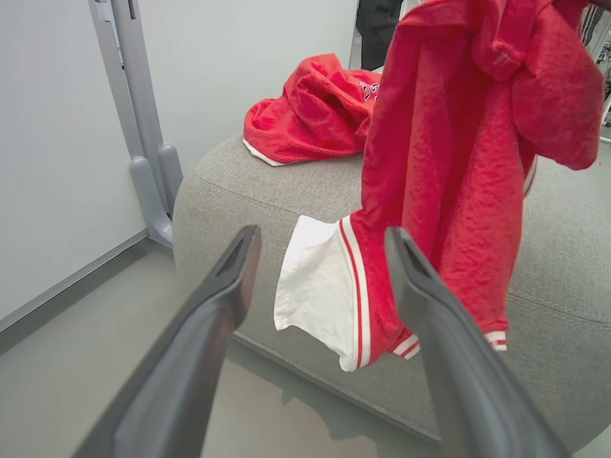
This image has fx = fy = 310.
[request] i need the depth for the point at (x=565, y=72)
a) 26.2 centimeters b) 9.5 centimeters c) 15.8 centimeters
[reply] c
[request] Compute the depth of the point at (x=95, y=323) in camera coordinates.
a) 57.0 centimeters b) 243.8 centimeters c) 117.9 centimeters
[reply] a
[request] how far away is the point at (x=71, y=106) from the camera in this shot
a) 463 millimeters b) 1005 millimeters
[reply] a
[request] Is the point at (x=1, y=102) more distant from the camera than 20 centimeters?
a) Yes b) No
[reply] a
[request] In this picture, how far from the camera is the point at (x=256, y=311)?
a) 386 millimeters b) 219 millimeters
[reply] a
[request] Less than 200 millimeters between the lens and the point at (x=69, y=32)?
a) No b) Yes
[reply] a
